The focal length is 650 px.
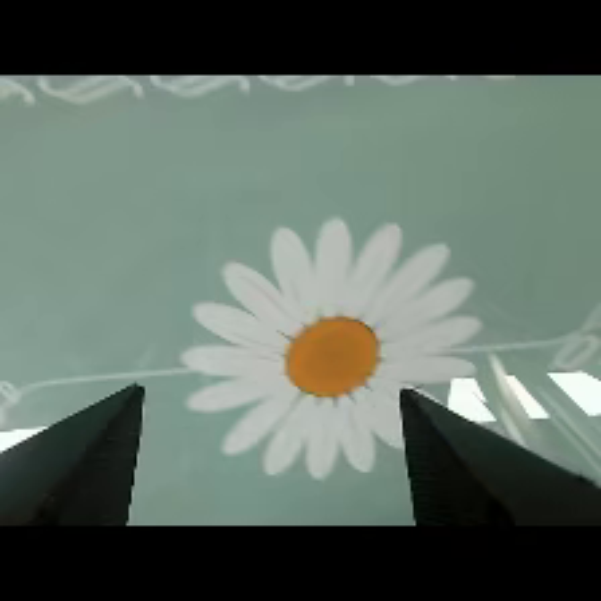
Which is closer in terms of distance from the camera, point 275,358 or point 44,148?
point 44,148

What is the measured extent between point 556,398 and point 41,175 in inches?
8.97

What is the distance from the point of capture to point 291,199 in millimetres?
232

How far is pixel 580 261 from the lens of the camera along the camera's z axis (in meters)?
0.255

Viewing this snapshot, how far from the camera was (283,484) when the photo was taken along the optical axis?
28.2 cm

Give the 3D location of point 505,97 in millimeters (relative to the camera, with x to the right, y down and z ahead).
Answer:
(78, -74, 224)

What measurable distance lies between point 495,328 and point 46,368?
0.588 ft

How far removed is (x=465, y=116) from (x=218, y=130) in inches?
3.40

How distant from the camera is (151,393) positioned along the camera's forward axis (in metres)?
0.257

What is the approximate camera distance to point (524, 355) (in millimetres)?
271

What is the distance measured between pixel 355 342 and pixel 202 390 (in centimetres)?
6.4

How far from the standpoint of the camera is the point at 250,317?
250 mm

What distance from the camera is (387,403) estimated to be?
27.3 centimetres

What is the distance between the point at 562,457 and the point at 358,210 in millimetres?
157

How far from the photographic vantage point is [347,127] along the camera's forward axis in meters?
0.224

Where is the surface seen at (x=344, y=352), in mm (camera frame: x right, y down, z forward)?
(26, 17, 260)

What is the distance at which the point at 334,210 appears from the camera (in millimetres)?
236

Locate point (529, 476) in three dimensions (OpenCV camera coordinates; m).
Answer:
(0.032, 0.021, 0.082)

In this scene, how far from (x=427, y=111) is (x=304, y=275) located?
0.239 feet

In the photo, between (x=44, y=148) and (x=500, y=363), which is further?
(x=500, y=363)

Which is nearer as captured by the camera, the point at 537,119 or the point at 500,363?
the point at 537,119
